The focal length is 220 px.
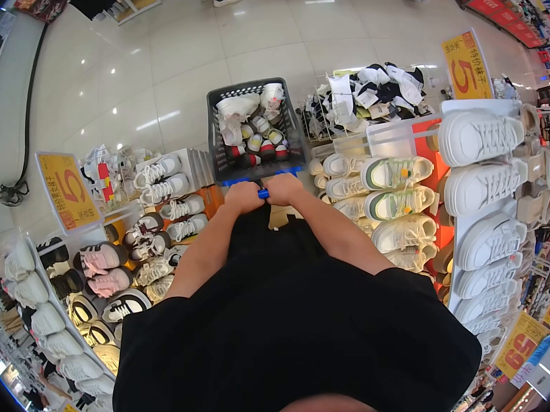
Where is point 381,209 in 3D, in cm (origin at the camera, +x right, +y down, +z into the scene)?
(30.6, 1.3, 57.7)

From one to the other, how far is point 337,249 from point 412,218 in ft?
1.259

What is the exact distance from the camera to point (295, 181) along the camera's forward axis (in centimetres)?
61.1

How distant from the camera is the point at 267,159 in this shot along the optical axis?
1175 millimetres

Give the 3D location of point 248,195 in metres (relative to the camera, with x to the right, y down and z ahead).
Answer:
(-0.076, -0.029, 0.621)

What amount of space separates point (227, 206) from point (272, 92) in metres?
0.627

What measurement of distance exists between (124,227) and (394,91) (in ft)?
4.568

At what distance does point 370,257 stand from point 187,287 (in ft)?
0.972

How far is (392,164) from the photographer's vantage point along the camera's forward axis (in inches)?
21.46

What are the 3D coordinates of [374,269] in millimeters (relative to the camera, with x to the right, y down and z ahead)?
(156, 102, 311)

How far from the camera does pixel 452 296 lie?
1.135 ft

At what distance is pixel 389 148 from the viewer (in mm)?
611

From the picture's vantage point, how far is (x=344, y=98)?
0.701m

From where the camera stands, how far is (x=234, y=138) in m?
1.052

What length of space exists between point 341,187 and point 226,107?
64.1cm

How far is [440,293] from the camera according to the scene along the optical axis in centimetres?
61.5

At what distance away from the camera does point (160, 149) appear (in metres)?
1.321
